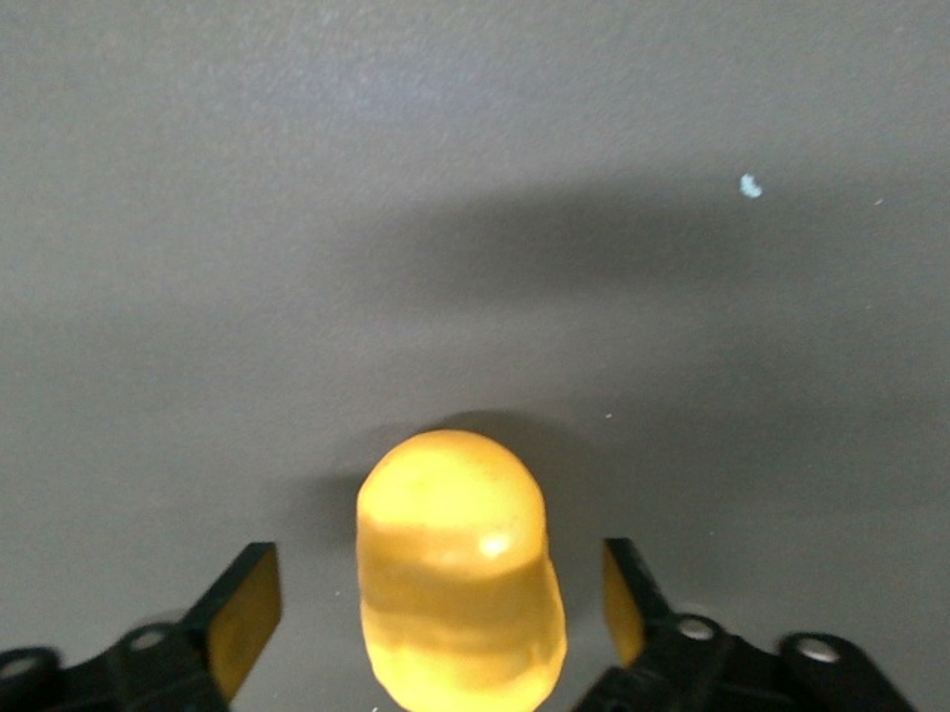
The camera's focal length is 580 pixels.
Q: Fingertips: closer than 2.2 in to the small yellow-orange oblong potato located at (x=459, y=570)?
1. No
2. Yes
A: 2.
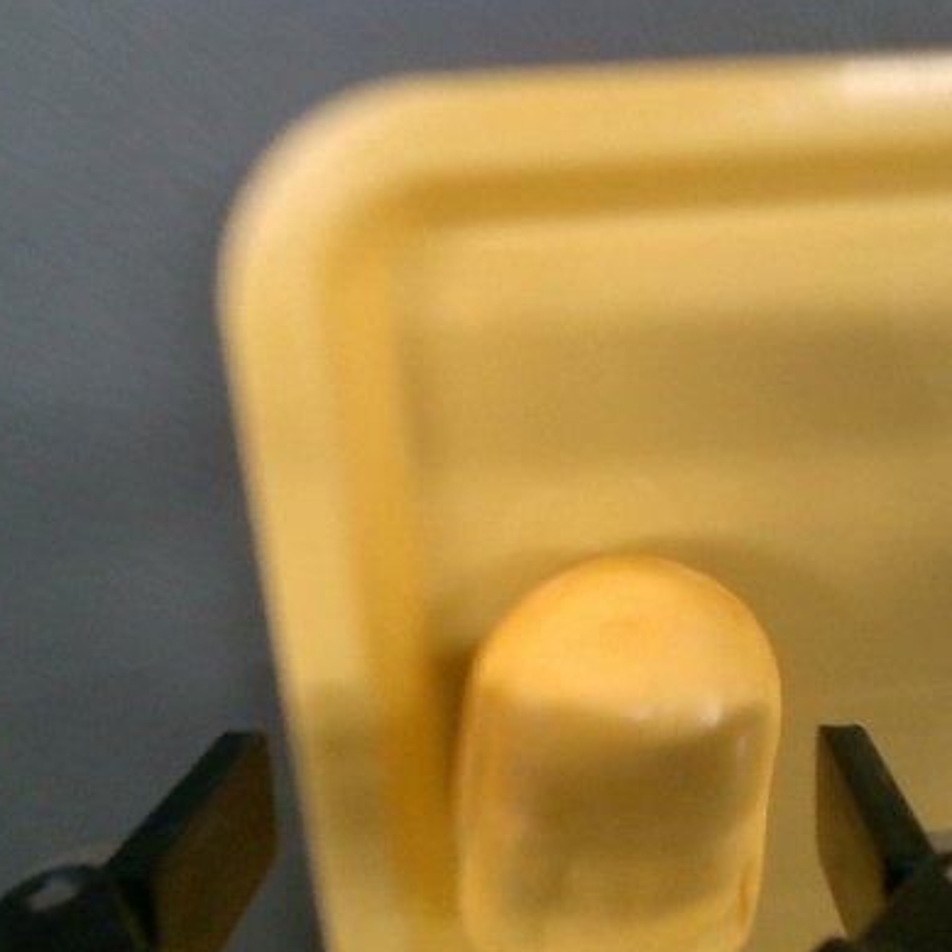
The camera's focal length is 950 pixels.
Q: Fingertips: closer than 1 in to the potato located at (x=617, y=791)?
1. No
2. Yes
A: 2.
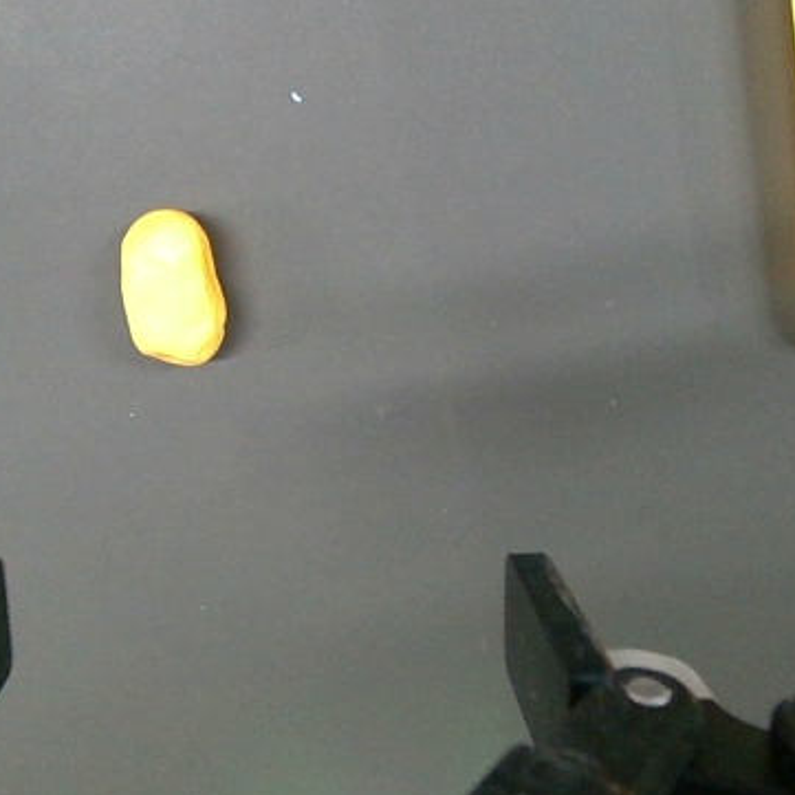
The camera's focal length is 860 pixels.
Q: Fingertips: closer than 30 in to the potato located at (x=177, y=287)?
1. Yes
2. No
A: 1.
